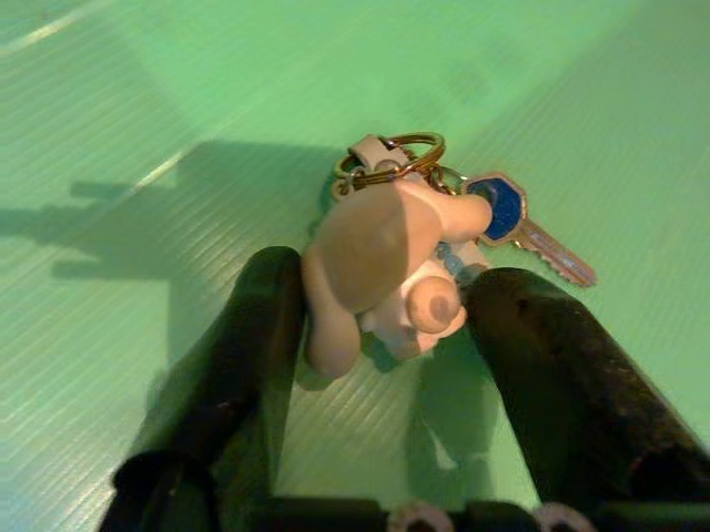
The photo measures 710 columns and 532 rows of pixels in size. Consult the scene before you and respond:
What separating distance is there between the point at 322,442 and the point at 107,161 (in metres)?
0.085

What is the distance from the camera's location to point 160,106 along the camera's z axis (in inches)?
4.65

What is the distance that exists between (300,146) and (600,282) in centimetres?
9.8

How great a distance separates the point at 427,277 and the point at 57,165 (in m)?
0.091

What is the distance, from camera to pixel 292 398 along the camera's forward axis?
0.100 m

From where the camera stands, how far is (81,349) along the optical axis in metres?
0.095

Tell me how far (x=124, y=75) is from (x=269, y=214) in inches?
2.13

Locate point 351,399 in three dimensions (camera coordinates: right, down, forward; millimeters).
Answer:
(-1, 32, 102)

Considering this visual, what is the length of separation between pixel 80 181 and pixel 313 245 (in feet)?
0.193

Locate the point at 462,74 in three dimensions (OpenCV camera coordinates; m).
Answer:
(0.036, -0.063, 0.152)

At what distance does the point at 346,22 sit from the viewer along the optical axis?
146 millimetres

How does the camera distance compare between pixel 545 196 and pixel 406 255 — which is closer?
pixel 406 255

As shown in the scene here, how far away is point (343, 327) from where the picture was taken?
0.302ft

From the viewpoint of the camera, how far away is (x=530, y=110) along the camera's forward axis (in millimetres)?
156

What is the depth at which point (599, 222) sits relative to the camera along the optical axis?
0.145m

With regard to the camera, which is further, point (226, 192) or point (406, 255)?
point (226, 192)

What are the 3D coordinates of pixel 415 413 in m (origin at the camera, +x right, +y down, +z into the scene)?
(0.014, 0.036, 0.105)

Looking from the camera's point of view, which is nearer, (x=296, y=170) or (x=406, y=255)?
(x=406, y=255)

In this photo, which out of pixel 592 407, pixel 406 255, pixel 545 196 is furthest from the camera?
pixel 545 196

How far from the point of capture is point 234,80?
127 millimetres

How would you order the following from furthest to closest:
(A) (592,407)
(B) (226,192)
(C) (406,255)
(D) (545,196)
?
1. (D) (545,196)
2. (B) (226,192)
3. (C) (406,255)
4. (A) (592,407)

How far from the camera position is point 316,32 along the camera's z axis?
0.141m

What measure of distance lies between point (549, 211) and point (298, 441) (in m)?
0.101
